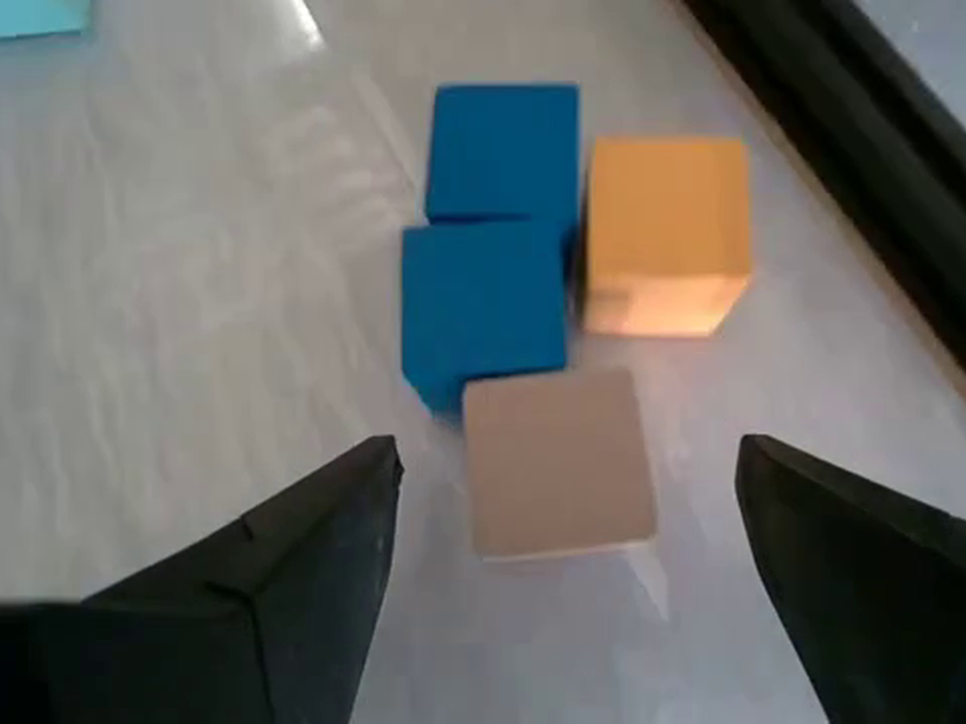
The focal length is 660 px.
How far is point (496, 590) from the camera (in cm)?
13.0
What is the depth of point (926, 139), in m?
0.141
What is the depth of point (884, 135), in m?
0.145
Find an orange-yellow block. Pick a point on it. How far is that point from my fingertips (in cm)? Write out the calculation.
Where the fingertips would meet: pixel (562, 476), depth ≈ 10.9 cm
Orange-yellow block: pixel (665, 232), depth ≈ 11.4 cm
Ahead = object depth − fingertip depth = 11.4 − 10.9 = 0.5 cm
Right of the fingertips ≈ 1.9 cm
Down from the fingertips ≈ -4.2 cm
Distance = √(ahead² + right² + down²) = √(0.5² + 1.9² + (-4.2)²) = 4.6 cm
